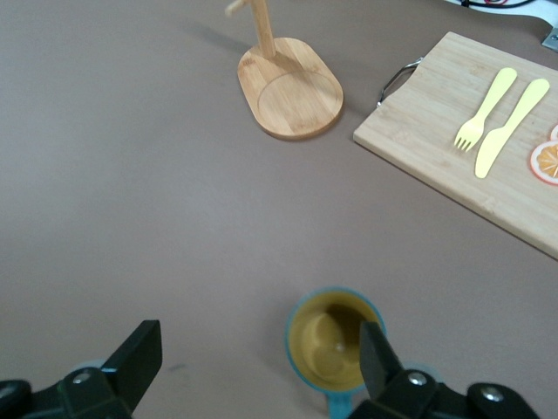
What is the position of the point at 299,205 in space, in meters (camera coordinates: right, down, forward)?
(0.023, -0.010, 0.438)

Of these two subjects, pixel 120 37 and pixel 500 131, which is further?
pixel 120 37

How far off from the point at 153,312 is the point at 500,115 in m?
0.501

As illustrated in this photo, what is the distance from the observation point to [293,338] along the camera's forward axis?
289mm

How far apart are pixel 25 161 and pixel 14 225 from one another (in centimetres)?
12.1

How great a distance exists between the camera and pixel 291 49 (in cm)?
55.6

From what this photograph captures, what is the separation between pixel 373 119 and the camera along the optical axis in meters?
0.460

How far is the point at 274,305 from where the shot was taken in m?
0.387

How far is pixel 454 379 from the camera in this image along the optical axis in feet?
1.074

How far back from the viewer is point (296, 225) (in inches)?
16.80

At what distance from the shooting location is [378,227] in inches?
16.10

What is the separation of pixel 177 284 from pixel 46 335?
173 mm

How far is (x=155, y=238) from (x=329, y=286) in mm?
237

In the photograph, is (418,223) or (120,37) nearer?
(418,223)

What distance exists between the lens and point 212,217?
1.479ft

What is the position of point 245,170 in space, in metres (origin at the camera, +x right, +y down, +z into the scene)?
(-0.051, -0.060, 0.476)

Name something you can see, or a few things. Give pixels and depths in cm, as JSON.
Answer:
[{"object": "cup", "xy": [336, 341], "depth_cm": 30.1}]

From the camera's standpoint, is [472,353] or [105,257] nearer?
[472,353]
